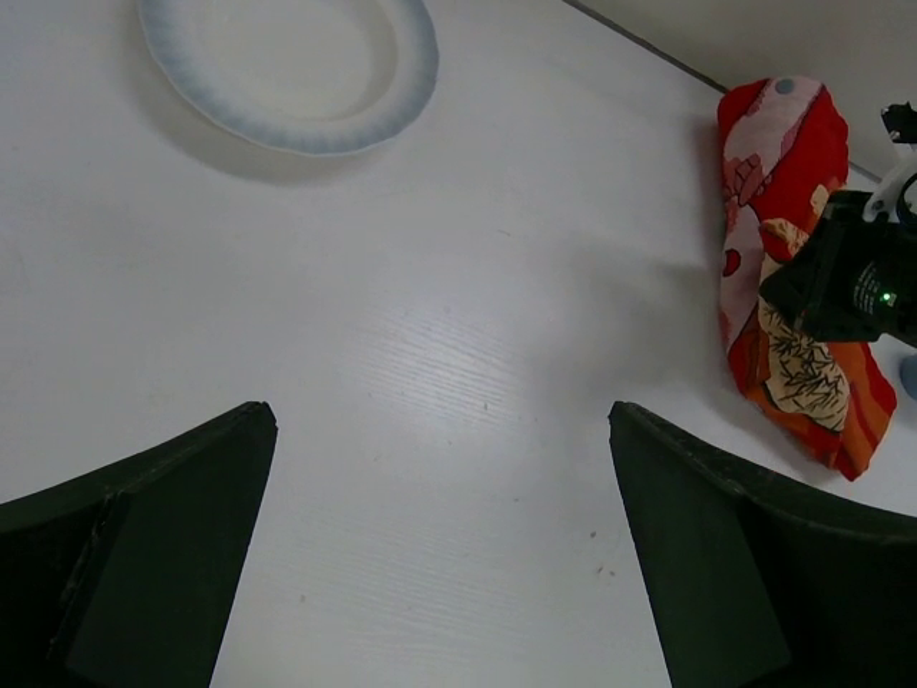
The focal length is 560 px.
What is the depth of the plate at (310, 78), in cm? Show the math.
Physical size ≈ 18.9 cm
Edges: (168, 78), (436, 78)
Apparent size = 436 - 168 = 268 px
Depth = focal length * physical size / apparent size = 560 * 18.9 / 268 = 39.5 cm
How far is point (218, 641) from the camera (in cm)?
11.7
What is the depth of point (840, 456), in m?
0.50
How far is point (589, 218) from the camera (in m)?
0.50
